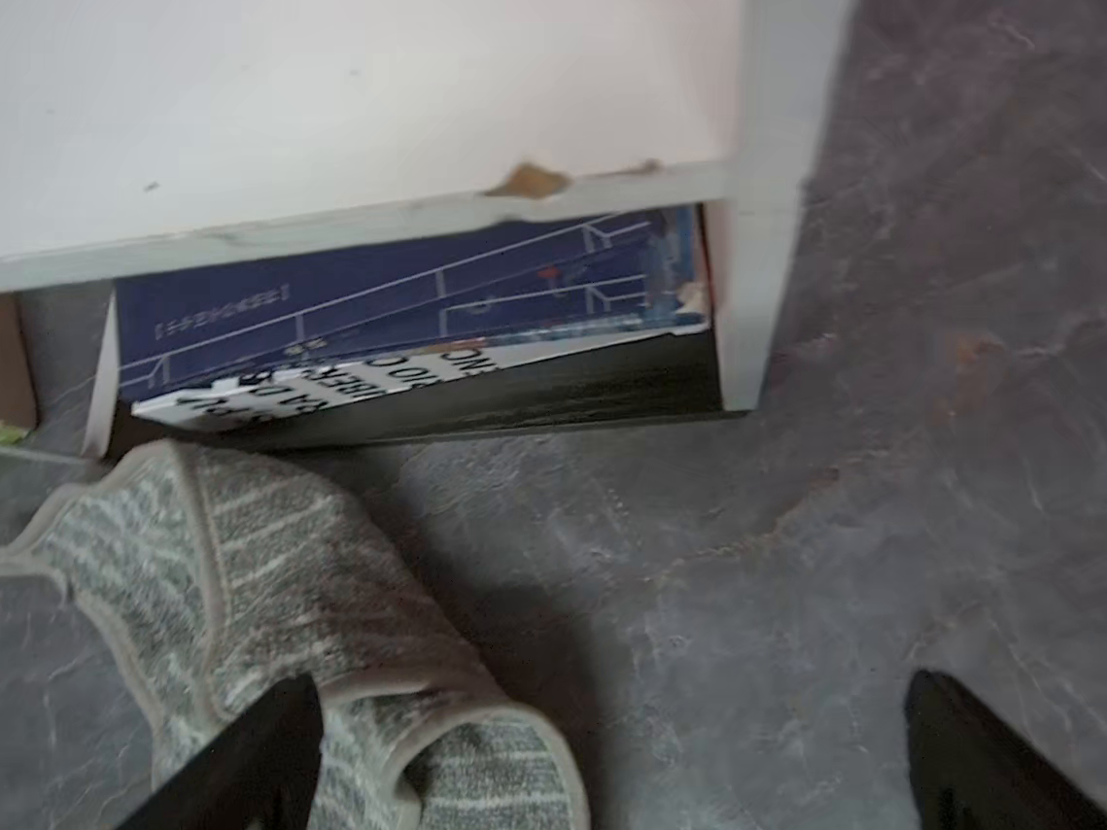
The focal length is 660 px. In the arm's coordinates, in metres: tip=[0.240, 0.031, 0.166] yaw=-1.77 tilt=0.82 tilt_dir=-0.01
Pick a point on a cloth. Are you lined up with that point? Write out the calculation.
Cloth: pixel (285, 579)
Spot straight below the gripper: (686, 640)
Offset right in the image ≈ -0.134 m
Offset up in the image ≈ 0.018 m
Image right, in the arm's axes = (cos(yaw), sin(yaw)) = (cos(-1.77), sin(-1.77)) = (-0.198, -0.980)
Image up, in the arm's axes = (-sin(yaw), cos(yaw)) = (0.980, -0.198)
Move = offset right × image right + offset up × image up = -0.134 × (-0.198, -0.980) + 0.018 × (0.980, -0.198) = (0.044, 0.128) m
Target = tip + move = (0.240, 0.031) + (0.044, 0.128) = (0.284, 0.159) m
Length of the move = √(0.044² + 0.128²) = 0.135 m
Lined up (within 0.02 m)? 0.135 ≥ 0.02, so no
